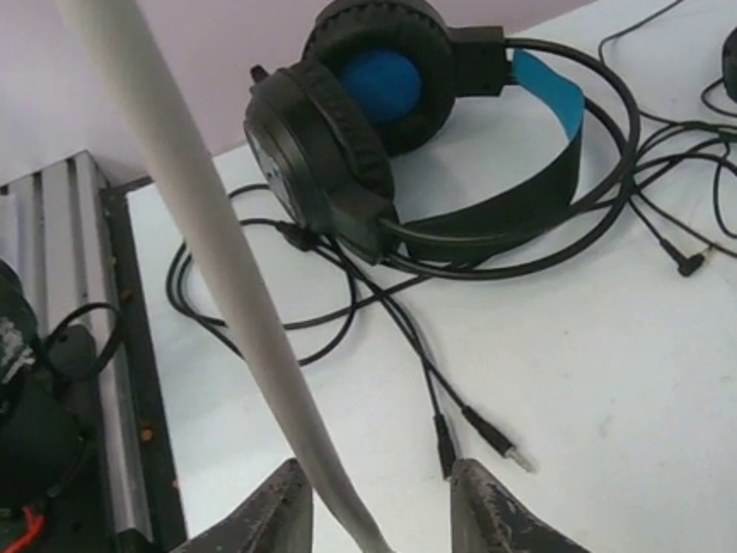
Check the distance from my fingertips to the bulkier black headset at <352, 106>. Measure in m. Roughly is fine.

Roughly 0.30 m

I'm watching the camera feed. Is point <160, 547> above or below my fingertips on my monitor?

Below

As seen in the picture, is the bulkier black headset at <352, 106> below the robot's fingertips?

No

